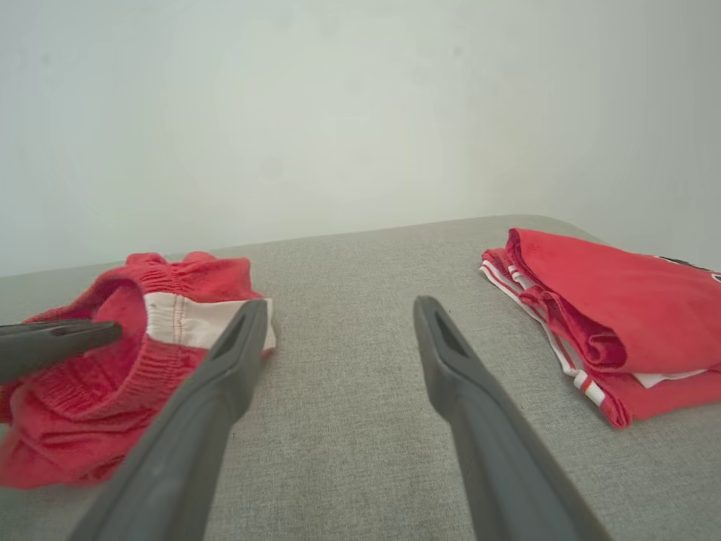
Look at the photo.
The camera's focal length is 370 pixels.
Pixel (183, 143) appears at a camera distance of 22 inches.
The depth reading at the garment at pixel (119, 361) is 7 inches.
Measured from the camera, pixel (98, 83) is 20 inches away.
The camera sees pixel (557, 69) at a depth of 23 inches.
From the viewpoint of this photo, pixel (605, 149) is 25 inches away.
